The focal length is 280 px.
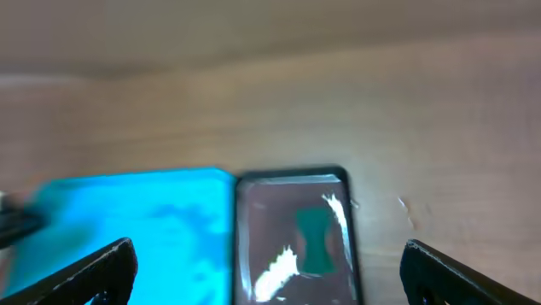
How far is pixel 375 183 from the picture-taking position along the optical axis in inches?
17.83

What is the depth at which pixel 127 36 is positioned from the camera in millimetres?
519

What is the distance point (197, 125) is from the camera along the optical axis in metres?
0.56

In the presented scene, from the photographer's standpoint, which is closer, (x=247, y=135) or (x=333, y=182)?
(x=333, y=182)

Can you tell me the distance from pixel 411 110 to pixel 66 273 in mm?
525

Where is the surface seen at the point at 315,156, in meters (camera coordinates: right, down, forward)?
(0.079, 0.007, 0.489)

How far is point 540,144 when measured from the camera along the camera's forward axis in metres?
0.43

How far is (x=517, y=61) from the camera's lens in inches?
19.07

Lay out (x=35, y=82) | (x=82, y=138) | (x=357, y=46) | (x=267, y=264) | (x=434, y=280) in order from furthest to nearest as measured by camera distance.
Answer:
(x=35, y=82) → (x=82, y=138) → (x=357, y=46) → (x=267, y=264) → (x=434, y=280)

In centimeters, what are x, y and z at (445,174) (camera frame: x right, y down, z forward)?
(27.7, 3.5, 43.7)

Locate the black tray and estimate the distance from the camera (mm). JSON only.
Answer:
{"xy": [252, 238], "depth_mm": 452}

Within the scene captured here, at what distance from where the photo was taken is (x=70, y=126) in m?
0.63

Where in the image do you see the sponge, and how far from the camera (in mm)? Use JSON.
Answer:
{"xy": [314, 231], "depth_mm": 439}

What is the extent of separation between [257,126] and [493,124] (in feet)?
1.31

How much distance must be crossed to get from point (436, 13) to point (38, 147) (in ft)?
2.83

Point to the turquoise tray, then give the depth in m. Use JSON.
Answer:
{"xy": [125, 222], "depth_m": 0.508}

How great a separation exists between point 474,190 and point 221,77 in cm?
50.3

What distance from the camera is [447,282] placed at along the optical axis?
71 millimetres

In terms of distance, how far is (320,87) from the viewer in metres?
0.54
